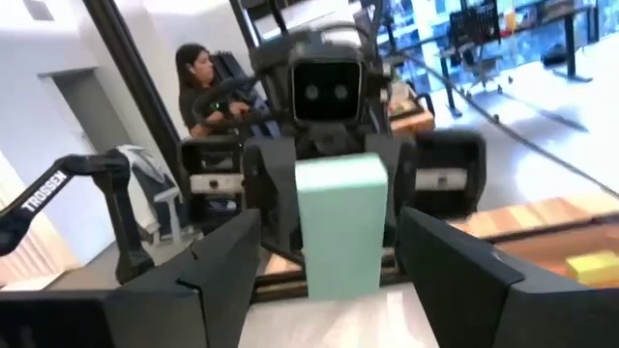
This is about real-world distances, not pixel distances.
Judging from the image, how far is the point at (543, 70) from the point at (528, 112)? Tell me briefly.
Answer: It comes to 1.34 m.
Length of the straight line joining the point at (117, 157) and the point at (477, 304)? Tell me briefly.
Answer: roughly 0.86 m
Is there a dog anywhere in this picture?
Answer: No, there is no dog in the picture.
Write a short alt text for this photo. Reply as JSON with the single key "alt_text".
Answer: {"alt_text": "A pale green block between two dark gripper fingers, with robot equipment and a person in the background."}
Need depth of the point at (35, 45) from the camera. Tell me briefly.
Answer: Maybe 3.43 m.
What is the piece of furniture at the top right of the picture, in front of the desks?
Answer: It is a dark office chair.
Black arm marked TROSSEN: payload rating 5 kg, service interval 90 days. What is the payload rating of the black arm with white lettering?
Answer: The arm's payload rating is 5 kg.
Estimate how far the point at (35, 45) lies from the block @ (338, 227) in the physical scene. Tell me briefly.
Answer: Straight line: 4.69 m.
